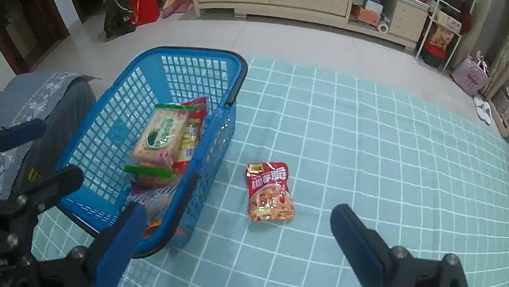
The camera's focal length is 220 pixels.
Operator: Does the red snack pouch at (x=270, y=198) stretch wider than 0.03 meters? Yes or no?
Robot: yes
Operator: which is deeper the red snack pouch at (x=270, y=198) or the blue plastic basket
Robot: the blue plastic basket
